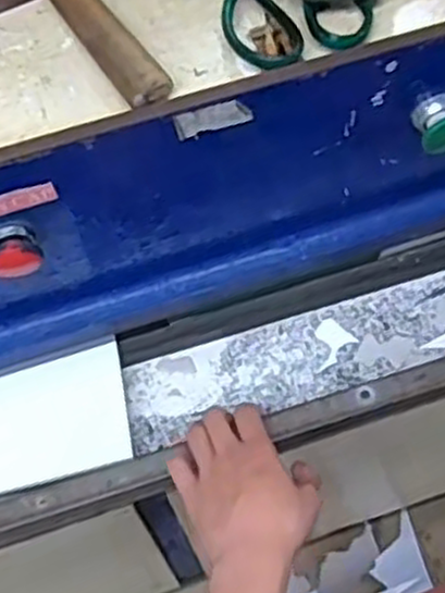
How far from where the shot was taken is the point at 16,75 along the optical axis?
0.57 m

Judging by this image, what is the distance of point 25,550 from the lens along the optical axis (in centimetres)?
156.4

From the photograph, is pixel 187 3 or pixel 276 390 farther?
pixel 276 390

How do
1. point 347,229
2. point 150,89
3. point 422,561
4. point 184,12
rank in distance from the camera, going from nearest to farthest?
point 150,89, point 184,12, point 347,229, point 422,561

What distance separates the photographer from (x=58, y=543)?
1581 mm

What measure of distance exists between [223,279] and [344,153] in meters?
0.15

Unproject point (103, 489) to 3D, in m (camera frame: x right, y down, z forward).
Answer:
(-0.094, 0.153, 0.670)

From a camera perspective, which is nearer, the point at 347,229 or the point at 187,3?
the point at 187,3

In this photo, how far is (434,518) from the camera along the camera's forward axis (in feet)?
5.25

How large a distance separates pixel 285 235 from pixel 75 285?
17.9cm

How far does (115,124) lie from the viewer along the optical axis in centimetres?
53.3

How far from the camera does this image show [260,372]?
2.412 feet

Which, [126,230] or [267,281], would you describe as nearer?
[126,230]

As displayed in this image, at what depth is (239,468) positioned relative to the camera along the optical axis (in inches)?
24.35

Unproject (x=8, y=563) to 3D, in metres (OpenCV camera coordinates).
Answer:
(-0.392, 0.487, 1.556)

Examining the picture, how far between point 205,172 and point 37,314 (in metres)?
0.19

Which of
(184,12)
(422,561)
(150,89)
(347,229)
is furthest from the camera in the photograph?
(422,561)

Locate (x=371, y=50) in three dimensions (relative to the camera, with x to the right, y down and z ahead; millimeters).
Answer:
(101, -166, 549)

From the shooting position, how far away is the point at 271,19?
576 mm

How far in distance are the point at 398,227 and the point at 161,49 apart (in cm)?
26.8

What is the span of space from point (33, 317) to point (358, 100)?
315 mm

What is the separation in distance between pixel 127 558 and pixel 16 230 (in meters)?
1.15

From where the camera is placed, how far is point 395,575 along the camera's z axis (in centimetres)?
157.0
